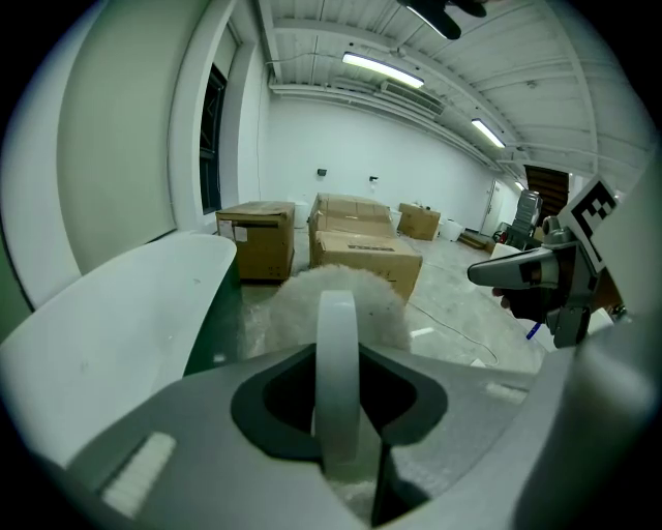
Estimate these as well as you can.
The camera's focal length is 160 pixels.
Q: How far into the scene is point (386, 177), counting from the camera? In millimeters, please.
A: Roughly 2908 mm.
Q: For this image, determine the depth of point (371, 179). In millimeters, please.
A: It's roughly 2884 mm from the lens.
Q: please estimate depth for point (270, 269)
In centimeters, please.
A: Approximately 103.4 cm.
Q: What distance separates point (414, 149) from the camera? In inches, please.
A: Looks like 104.6 in.
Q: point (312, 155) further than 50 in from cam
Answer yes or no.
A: Yes
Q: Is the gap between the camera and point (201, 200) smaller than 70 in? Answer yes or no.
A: Yes
